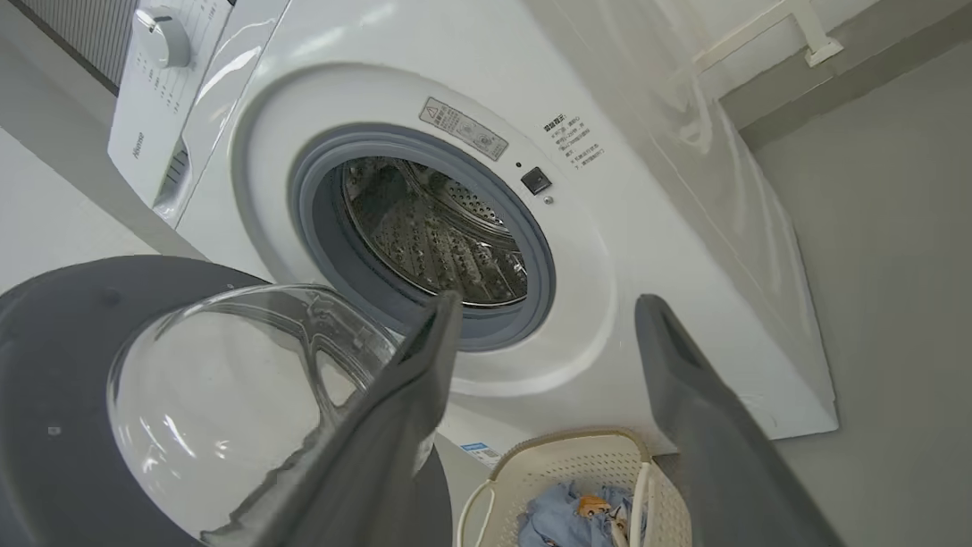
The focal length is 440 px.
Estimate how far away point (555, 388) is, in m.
0.57
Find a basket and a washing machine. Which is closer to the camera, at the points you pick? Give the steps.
Basket: pixel (595, 458), depth ≈ 61.2 cm
Washing machine: pixel (416, 123), depth ≈ 39.0 cm
Depths: 39.0 < 61.2
Closer: washing machine
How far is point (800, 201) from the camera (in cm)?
82.4
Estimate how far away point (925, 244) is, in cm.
59.1
